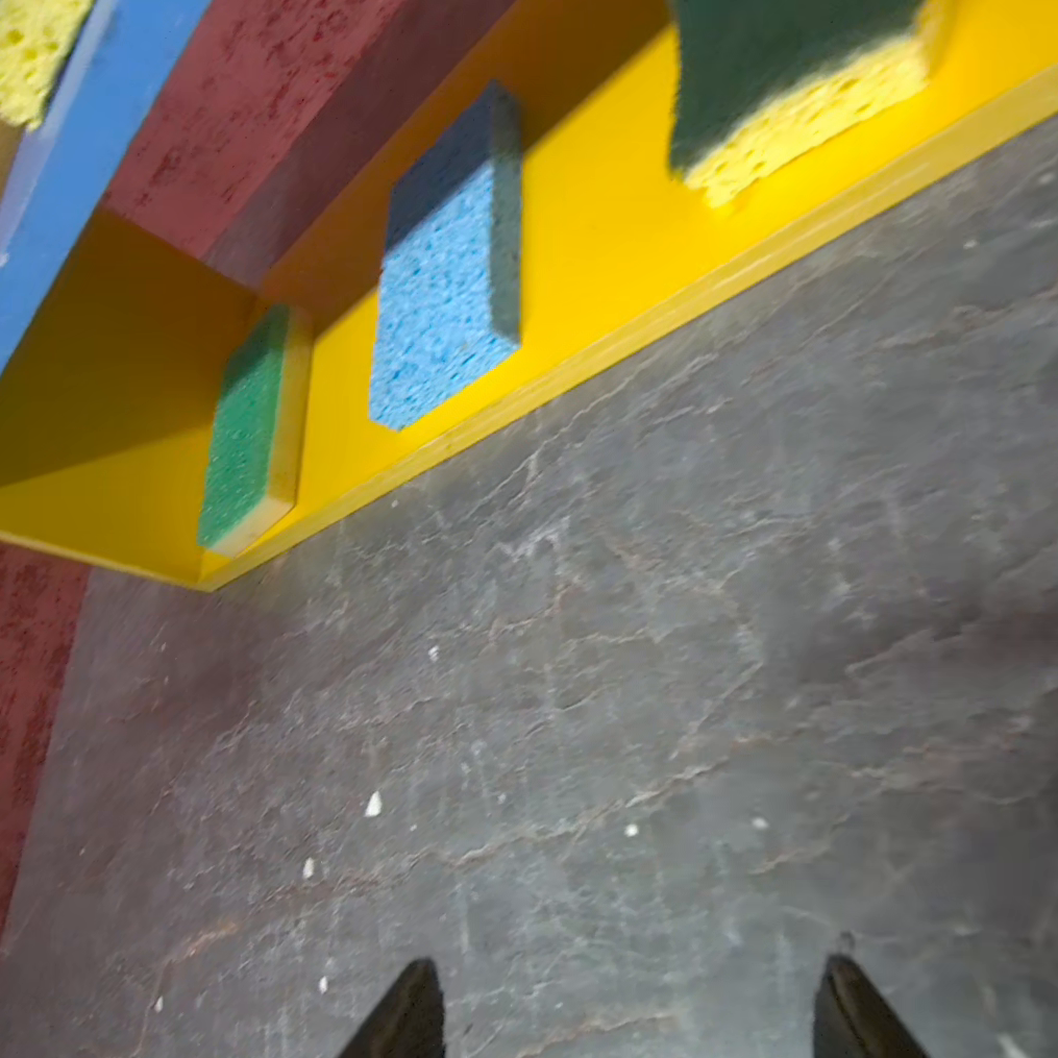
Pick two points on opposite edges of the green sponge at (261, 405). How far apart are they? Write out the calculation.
Real span ~ 12.3 cm
Endpoints: (241, 551), (275, 307)
Apparent span = sqrt((275 - 241)**2 + (551 - 307)**2) = 246 px
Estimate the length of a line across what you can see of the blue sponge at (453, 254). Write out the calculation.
Real span ~ 11.8 cm
Endpoints: (442, 403), (465, 113)
Apparent span = sqrt((465 - 442)**2 + (403 - 113)**2) = 291 px
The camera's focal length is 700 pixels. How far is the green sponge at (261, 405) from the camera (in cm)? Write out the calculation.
Distance from the camera = focal length * real span / apparent span = 700 * 12.3 / 246 = 35.0 cm
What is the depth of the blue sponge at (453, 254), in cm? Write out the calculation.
Distance from the camera = focal length * real span / apparent span = 700 * 11.8 / 291 = 28.4 cm
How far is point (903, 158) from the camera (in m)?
0.169
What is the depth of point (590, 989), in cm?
18.5
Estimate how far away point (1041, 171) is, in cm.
15.8
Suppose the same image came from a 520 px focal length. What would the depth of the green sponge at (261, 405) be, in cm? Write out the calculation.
Distance from the camera = focal length * real span / apparent span = 520 * 12.3 / 246 = 26.0 cm
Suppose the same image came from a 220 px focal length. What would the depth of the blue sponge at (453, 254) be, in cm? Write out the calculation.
Distance from the camera = focal length * real span / apparent span = 220 * 11.8 / 291 = 8.9 cm
